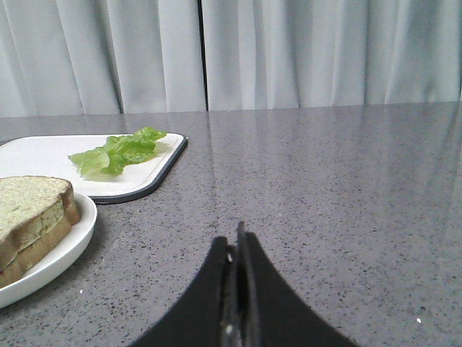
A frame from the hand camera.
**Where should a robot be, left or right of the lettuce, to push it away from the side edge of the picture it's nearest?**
Left

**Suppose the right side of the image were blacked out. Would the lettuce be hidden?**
No

